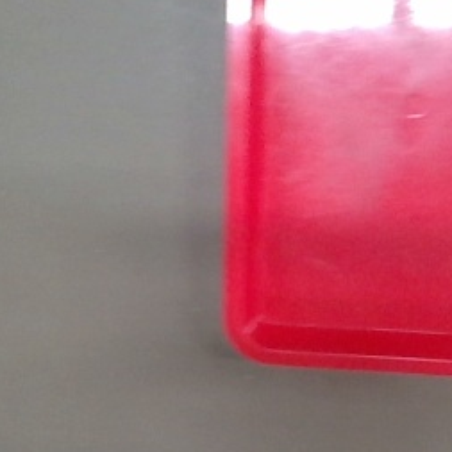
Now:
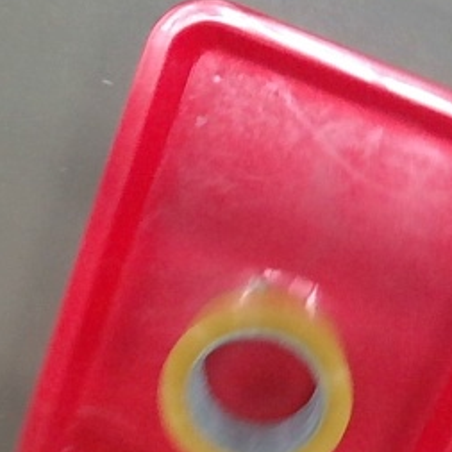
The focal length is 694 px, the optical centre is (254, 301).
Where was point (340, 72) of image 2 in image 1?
out of view
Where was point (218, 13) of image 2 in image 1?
out of view
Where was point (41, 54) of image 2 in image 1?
out of view
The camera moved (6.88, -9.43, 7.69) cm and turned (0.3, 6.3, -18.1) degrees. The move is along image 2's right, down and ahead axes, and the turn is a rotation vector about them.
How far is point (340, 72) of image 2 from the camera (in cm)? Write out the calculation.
Same point in image 1: out of view, so can't triangulate
Depth by eye ≈ 37.1 cm
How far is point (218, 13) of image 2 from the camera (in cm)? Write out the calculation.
Same point in image 1: out of view, so can't triangulate
Depth by eye ≈ 36.6 cm
